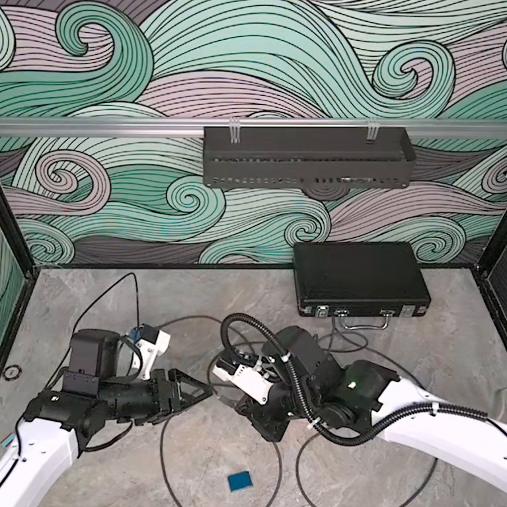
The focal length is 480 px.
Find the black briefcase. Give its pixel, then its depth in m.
(319, 268), 1.225 m
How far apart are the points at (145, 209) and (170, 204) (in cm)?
6.5
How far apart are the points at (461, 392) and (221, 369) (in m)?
0.593
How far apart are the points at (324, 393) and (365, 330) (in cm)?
54.4
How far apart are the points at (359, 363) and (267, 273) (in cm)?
65.9
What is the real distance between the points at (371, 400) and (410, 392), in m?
0.044
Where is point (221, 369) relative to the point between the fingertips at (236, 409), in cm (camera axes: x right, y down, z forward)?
-2.1, -7.6, -8.7
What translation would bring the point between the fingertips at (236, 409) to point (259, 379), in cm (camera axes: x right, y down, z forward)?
3.3, -6.4, -9.7
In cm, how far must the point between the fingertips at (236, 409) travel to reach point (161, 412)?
15.4
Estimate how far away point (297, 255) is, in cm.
119.8
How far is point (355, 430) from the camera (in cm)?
57.3
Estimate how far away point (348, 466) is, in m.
0.901
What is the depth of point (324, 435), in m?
0.582
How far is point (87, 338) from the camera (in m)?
0.633
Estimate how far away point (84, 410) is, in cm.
57.7
